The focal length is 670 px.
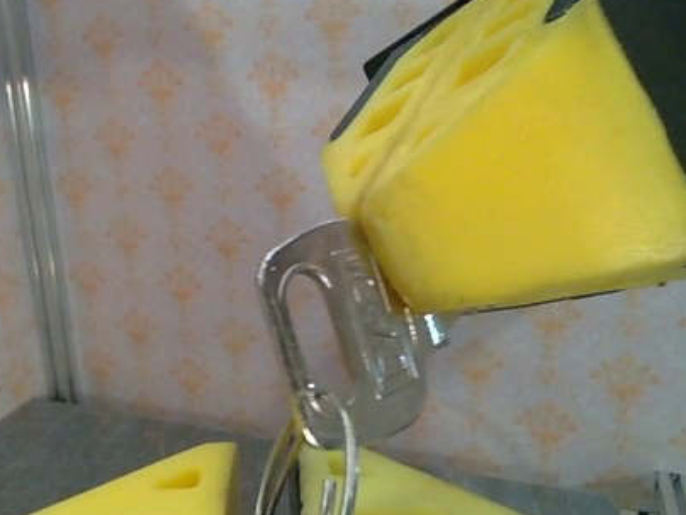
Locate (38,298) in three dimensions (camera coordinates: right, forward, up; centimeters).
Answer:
(-40.8, 85.8, -5.5)

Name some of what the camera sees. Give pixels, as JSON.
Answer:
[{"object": "key", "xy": [338, 323]}]

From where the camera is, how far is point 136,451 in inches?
29.31

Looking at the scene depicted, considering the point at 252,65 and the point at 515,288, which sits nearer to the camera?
the point at 515,288

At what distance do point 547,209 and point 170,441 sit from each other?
0.752m

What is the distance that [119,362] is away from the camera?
0.882 metres

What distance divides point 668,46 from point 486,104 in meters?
0.030

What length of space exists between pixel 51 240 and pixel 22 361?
16.6 cm

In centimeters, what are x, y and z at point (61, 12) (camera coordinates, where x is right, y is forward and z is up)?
(-33.7, 75.4, 29.4)

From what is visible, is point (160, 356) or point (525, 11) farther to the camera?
point (160, 356)

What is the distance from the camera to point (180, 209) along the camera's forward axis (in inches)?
30.96

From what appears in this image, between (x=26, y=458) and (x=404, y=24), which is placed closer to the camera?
(x=404, y=24)

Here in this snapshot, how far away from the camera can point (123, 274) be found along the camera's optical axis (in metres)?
0.838

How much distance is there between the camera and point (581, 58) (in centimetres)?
7.8

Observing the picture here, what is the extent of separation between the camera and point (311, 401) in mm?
76

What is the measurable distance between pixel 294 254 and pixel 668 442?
0.725 metres

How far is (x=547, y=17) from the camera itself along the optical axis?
0.084 m

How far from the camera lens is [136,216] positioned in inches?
31.77
